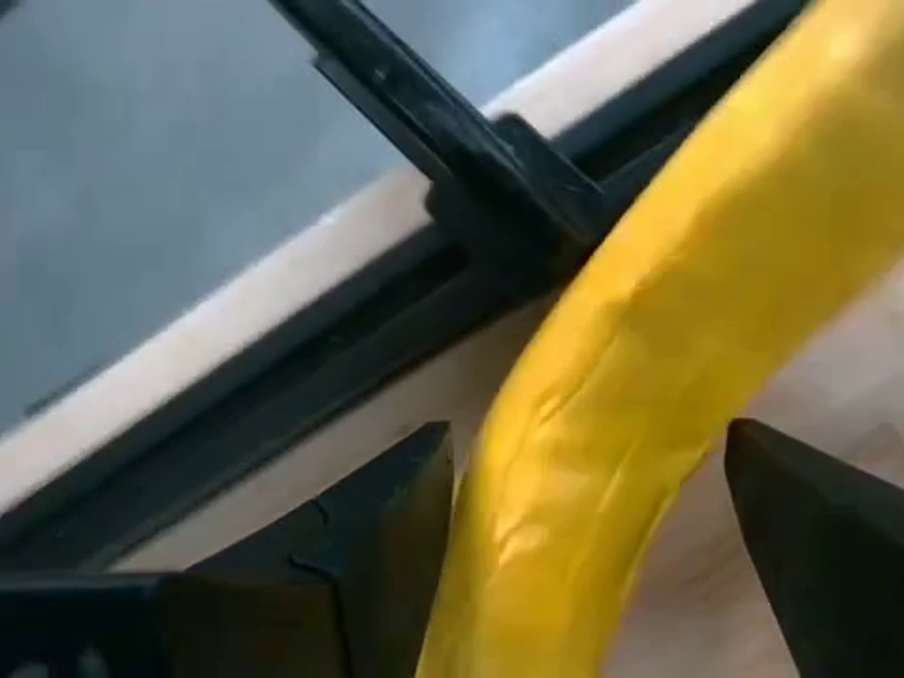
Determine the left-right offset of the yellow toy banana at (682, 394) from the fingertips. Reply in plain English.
Centering the tool tip on the yellow toy banana at (682, 394) calls for a sideways translation of 0.5 inches right.
